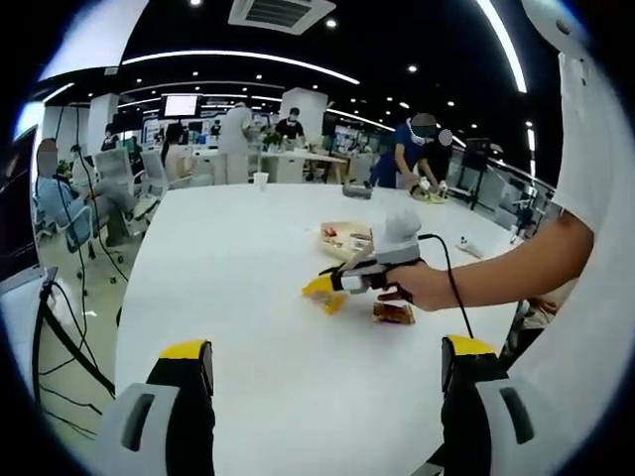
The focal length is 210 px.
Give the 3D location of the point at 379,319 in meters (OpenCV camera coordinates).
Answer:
(0.097, 0.131, 0.337)

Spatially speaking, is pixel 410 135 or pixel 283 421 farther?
pixel 410 135

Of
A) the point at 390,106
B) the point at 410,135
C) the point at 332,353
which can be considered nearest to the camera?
the point at 332,353

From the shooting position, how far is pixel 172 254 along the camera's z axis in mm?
403

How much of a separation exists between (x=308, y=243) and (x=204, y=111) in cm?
665.3

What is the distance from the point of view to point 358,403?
206 mm

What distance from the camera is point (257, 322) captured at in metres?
0.301

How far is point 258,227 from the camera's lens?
1.953 ft

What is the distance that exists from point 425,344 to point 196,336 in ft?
1.203

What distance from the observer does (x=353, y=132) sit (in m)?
5.565

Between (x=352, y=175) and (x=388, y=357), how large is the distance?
5.031 meters

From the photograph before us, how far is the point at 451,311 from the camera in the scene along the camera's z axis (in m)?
0.382

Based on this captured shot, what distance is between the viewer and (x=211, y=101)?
4668 millimetres

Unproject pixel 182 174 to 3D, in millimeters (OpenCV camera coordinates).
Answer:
(-1505, -743, 1791)

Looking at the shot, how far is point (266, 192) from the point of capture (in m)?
0.926

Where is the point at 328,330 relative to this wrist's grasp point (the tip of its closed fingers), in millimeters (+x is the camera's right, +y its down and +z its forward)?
(12, 87, 188)

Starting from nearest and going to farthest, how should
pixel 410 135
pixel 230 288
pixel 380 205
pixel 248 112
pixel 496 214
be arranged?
1. pixel 230 288
2. pixel 380 205
3. pixel 410 135
4. pixel 248 112
5. pixel 496 214

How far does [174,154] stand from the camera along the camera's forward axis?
64.39 inches

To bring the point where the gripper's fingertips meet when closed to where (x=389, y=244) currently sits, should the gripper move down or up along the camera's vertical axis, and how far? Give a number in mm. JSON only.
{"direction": "up", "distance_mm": 49}

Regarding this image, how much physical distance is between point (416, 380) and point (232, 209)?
714mm

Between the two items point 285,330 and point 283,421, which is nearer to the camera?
point 283,421

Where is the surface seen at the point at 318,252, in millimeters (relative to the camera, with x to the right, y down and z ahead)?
(-10, 22, 527)

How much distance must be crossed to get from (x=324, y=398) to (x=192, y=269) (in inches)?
13.74

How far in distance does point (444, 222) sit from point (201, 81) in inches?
241.69

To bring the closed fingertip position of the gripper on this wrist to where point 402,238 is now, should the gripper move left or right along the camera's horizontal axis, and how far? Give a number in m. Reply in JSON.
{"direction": "right", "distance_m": 0.112}

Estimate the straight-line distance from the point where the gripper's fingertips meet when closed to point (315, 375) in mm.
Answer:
167
